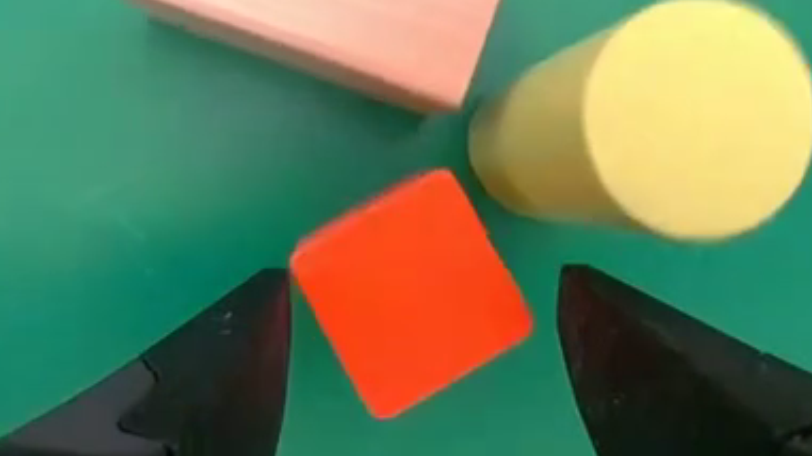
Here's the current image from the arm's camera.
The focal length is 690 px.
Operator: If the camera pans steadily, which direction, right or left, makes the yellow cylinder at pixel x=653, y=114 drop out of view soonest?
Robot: left
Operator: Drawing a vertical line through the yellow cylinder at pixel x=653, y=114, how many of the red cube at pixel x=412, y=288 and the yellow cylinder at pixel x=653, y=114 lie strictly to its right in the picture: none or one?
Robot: none
